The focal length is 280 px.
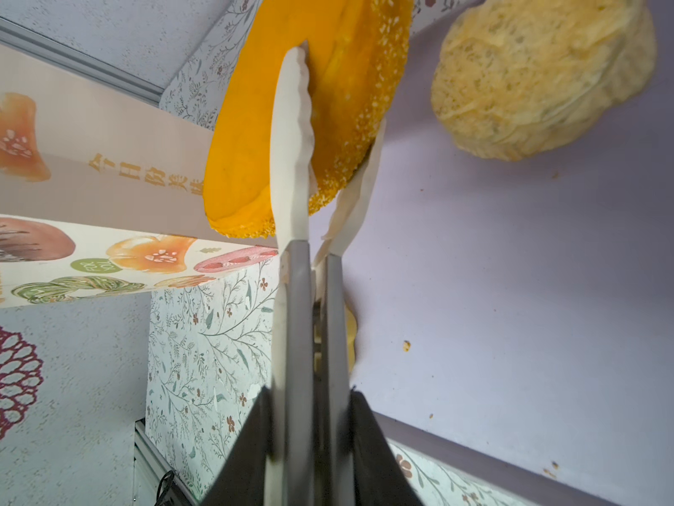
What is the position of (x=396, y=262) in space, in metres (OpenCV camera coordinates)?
(0.044, 0.006, 0.219)

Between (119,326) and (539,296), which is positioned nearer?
(539,296)

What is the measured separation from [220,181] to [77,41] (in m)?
0.677

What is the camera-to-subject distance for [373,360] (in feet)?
0.748

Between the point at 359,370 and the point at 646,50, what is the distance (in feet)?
0.736

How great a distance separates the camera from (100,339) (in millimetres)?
575

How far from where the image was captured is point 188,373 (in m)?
0.450

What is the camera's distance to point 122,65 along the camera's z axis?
57.9 cm

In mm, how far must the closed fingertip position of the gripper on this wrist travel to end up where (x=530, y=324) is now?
136

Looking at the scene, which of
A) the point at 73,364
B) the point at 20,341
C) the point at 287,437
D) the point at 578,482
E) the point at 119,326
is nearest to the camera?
the point at 287,437

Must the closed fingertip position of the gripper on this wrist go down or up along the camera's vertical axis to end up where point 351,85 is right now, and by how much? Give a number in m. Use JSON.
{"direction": "up", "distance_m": 0.100}

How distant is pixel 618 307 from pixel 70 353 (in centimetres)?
80.0

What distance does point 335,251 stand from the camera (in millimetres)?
96

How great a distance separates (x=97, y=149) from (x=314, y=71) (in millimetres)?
191

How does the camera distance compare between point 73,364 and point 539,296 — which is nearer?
point 539,296

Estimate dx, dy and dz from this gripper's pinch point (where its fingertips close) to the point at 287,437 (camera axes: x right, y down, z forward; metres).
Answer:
(-0.002, -0.007, -0.028)

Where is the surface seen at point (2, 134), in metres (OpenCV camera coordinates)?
(-0.212, -0.070, 0.159)

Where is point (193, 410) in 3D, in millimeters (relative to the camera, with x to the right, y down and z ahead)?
(-230, 233, 435)

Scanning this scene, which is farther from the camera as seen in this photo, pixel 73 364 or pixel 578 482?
pixel 73 364

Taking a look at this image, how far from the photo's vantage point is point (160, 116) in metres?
0.222

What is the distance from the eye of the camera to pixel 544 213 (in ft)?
0.540

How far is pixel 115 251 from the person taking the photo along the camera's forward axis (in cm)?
21.6

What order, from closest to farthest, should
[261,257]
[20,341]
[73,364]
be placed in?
[261,257] < [20,341] < [73,364]

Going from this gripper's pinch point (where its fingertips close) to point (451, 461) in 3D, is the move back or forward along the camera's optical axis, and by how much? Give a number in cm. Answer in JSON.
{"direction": "forward", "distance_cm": 9.0}

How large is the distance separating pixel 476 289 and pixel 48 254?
0.999ft

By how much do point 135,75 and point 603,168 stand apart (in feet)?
2.745

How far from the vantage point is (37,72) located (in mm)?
160
